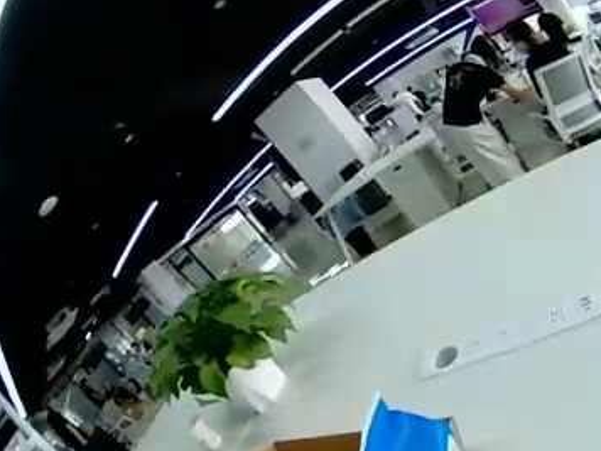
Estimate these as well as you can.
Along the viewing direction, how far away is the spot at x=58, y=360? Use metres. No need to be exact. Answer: 5.02
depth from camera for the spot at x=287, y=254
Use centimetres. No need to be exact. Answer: 624
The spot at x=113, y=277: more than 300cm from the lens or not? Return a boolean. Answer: true
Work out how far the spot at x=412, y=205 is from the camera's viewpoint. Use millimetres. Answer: 3146
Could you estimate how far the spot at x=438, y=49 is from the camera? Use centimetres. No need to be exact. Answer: 580
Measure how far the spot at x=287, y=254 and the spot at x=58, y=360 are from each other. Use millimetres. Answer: 4674
